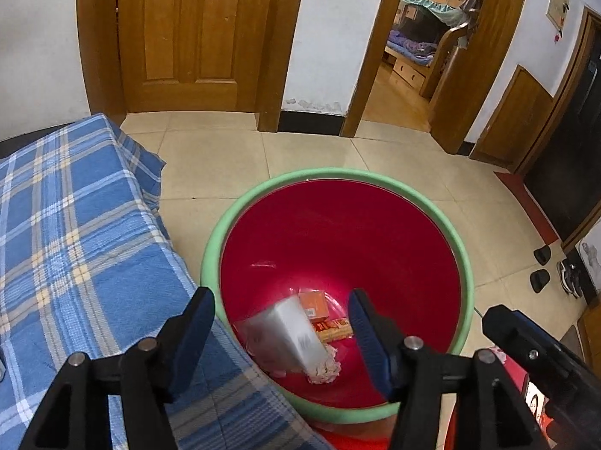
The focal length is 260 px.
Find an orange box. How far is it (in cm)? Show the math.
Position in the image: (314, 301)
Edge pixels: (310, 290), (318, 321)
Size in the image = √((318 − 310)² + (321 − 290)²) = 32 px
True size ≈ 4.8 cm
Depth = focal length × true size ÷ size in the image = 260 × 4.8 ÷ 32 = 39.0 cm
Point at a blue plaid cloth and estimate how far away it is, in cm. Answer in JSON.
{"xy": [86, 270], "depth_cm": 13.8}
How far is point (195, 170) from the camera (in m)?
1.028
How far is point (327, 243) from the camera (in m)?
0.341
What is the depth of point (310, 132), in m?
1.326
